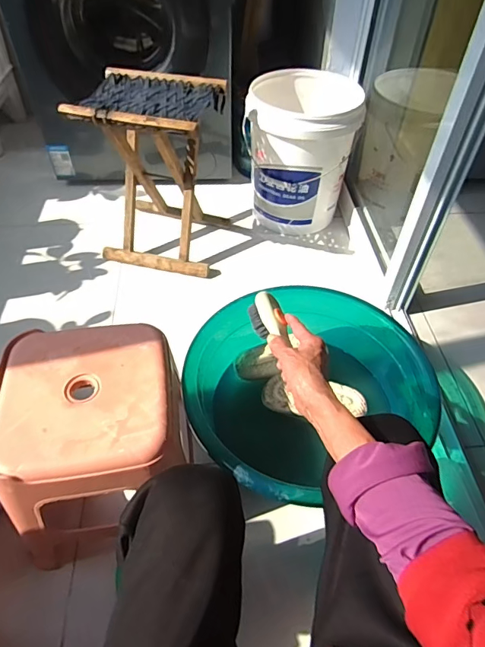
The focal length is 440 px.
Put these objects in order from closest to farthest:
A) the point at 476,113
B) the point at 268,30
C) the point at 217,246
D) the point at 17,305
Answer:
the point at 476,113
the point at 17,305
the point at 217,246
the point at 268,30

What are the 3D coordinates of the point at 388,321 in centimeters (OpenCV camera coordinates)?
(29.2, -0.4, 87.2)

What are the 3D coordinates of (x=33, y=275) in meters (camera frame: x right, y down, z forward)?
(-0.573, -0.130, 1.201)

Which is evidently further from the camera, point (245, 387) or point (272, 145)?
point (272, 145)

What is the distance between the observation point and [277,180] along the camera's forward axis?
1.214m

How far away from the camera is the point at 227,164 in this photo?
4.784 ft

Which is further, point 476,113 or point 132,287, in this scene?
point 132,287

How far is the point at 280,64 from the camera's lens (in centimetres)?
156.8

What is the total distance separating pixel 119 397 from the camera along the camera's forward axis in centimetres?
61.4

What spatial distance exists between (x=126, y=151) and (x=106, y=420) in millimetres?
713

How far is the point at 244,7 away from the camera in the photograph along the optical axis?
1.449 meters

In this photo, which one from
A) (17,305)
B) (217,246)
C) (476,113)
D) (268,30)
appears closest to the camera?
(476,113)

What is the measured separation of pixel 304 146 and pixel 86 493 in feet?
2.979

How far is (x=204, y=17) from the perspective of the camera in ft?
3.747

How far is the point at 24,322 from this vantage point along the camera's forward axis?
3.600ft

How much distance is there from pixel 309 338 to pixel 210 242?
2.661ft

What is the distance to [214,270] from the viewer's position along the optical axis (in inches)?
47.74

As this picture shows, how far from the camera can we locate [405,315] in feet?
3.603

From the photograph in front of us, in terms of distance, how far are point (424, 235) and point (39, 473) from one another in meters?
0.843

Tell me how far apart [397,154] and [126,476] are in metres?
1.079

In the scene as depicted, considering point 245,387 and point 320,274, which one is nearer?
point 245,387

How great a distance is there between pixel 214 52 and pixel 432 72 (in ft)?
1.899

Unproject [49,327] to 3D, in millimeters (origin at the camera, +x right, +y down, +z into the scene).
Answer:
(-478, 10, 1084)
